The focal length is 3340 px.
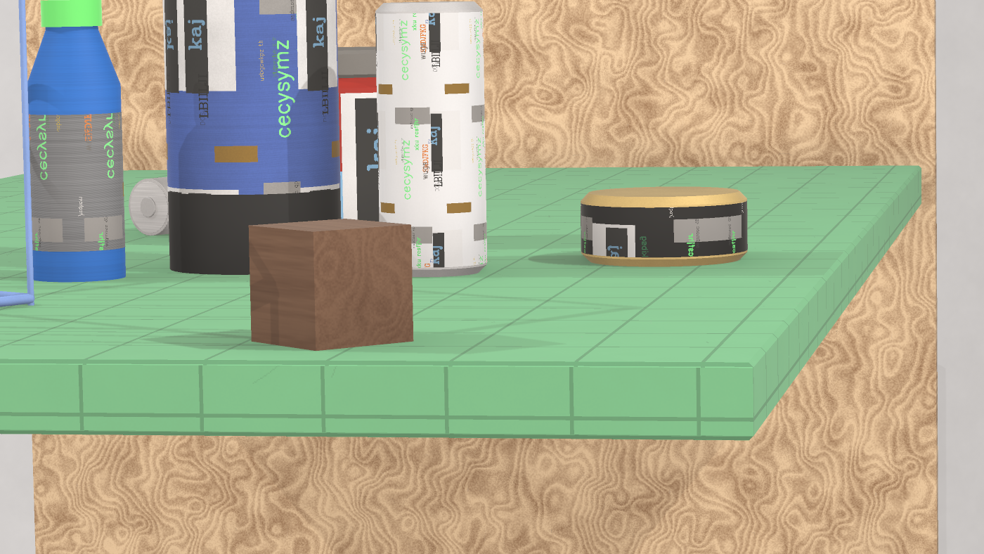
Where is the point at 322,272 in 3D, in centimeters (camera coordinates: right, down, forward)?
(-6.7, -0.2, 132.7)

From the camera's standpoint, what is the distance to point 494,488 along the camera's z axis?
8.315 ft

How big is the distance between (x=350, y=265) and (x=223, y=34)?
349 mm

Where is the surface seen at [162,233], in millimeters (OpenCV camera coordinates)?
(-190, -25, 1919)

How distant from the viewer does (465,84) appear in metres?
1.63

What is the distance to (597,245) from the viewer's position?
1.68 meters

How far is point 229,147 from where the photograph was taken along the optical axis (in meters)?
1.66

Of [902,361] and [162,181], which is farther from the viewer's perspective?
[902,361]

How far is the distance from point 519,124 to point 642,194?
822 millimetres

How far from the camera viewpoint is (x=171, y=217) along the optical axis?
1.69 meters

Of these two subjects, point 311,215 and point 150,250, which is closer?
point 311,215

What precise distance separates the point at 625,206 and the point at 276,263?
0.36m

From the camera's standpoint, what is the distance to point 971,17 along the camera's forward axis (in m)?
4.86

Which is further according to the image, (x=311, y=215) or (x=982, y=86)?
(x=982, y=86)

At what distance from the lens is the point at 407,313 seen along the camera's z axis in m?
1.35

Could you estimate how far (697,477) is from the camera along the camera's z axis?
2506 millimetres

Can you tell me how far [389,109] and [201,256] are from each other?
125 millimetres
